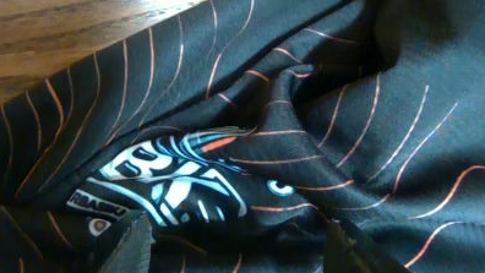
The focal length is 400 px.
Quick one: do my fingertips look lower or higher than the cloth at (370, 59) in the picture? The fingertips are lower in the picture.
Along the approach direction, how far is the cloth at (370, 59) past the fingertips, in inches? Around 1.8 inches to go.
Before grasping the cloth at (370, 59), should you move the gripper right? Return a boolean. true
